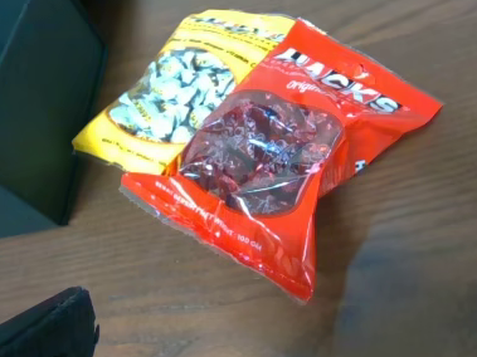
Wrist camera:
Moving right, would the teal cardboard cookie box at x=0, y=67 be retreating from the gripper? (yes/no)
no
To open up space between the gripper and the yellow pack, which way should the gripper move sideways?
right
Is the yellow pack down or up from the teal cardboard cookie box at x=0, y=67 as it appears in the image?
down
